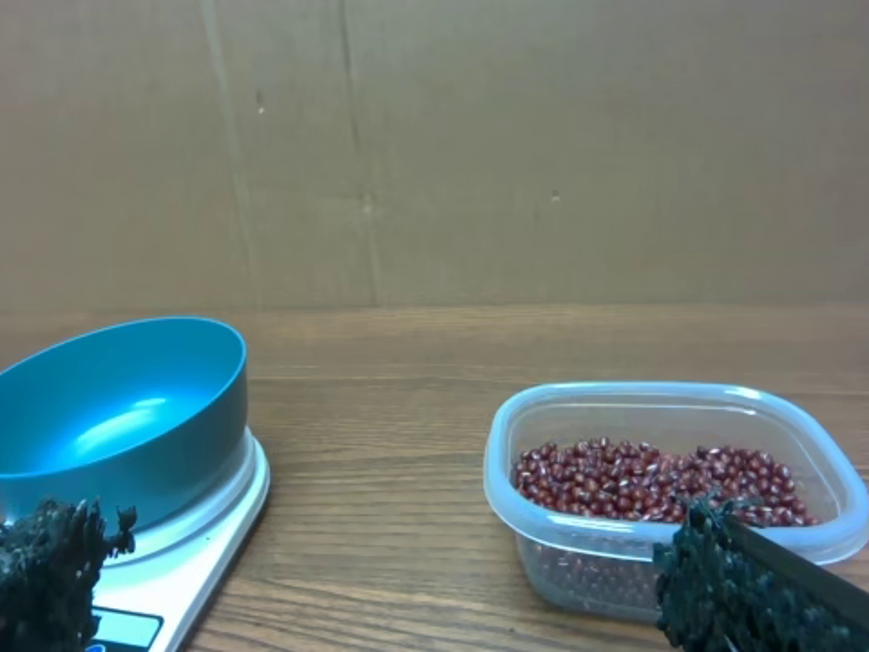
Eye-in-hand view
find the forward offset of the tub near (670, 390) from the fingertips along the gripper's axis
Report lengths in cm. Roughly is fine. 21 centimetres
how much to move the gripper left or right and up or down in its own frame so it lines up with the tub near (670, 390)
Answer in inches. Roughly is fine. 6 inches right; 4 inches down
